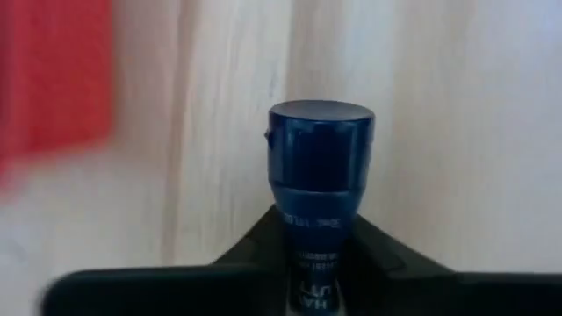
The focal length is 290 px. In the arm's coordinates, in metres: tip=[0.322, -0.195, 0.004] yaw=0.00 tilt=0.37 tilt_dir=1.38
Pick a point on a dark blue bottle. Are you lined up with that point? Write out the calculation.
Dark blue bottle: at (320, 171)
Where the gripper would land: (309, 210)
Offset right in the image ≈ -0.003 m
Offset up in the image ≈ 0.015 m
Image right, in the arm's axes = (cos(yaw), sin(yaw)) = (cos(0.00), sin(0.00)) = (1.000, 0.000)
Image up, in the arm's axes = (-sin(yaw), cos(yaw)) = (0.000, 1.000)
Move = offset right * image right + offset up * image up = -0.003 * (1.000, 0.000) + 0.015 * (0.000, 1.000) = (-0.003, 0.015) m
Goal = tip + move = (0.322, -0.195) + (-0.003, 0.015) = (0.319, -0.180) m
Length of the move = sqrt((-0.003)^2 + 0.015^2) = 0.015 m
Lined up (within 0.02 m)? 0.015 < 0.02, so yes
